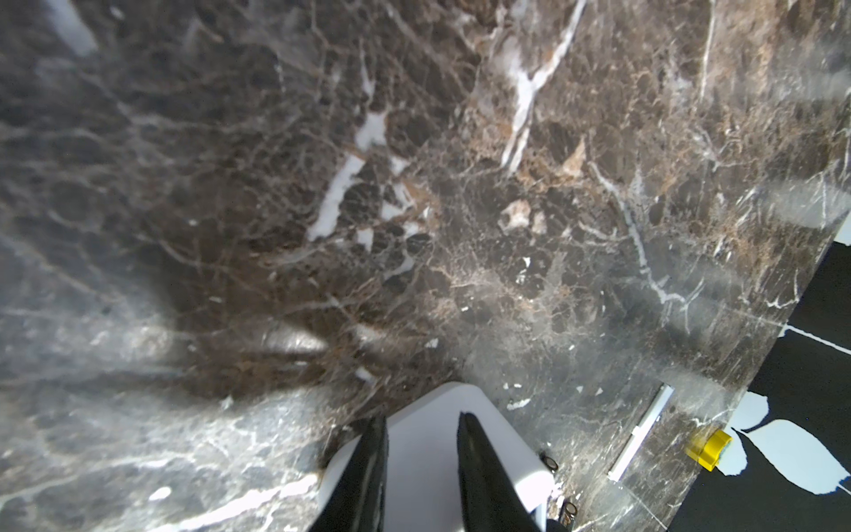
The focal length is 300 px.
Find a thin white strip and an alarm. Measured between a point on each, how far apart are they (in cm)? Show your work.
Thin white strip: pixel (640, 432), depth ~ 27.1 cm
Alarm: pixel (423, 460), depth ~ 9.7 cm
Gap in the image plane ~ 21.9 cm
Depth gap = 27.1 - 9.7 = 17.4 cm
Distance = sqrt(gap in the image plane**2 + depth gap**2) = sqrt(21.9**2 + 17.4**2) = 28.0 cm
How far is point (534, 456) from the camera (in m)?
0.10
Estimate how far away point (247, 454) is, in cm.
9.7
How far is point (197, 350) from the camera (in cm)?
8.1
